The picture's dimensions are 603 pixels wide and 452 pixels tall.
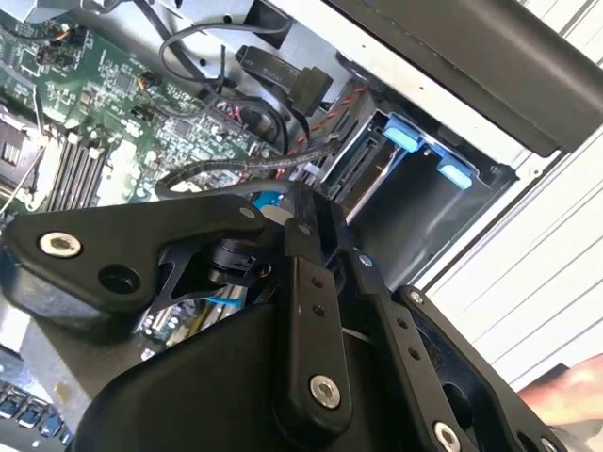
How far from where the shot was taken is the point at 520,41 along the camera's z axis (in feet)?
0.448

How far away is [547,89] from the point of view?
5.55 inches

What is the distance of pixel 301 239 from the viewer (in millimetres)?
113

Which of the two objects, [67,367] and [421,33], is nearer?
[67,367]

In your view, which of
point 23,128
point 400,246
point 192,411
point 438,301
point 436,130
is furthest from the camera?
point 438,301

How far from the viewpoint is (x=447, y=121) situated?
0.493 feet

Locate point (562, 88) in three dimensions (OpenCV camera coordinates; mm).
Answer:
(100, -52, 140)

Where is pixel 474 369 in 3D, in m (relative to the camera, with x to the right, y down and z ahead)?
(0.045, 0.037, 0.095)

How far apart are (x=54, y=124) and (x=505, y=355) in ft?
1.686

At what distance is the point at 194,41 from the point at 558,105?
0.262m

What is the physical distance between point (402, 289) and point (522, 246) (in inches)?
11.49

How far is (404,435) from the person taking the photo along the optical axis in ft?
0.225

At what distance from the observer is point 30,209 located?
376 mm

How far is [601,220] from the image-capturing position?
0.328 m

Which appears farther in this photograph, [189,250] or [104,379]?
[189,250]

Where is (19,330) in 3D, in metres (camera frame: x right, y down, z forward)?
(-0.051, 0.019, 0.067)

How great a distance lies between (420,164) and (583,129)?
0.134 m

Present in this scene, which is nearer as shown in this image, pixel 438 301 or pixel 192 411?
pixel 192 411

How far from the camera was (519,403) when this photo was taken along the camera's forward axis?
0.089 metres

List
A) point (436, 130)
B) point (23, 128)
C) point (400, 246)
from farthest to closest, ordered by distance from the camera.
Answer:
point (23, 128)
point (400, 246)
point (436, 130)

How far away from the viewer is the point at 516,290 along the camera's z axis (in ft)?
1.220

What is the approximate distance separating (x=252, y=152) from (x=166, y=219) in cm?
23.8

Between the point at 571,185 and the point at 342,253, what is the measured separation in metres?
0.293
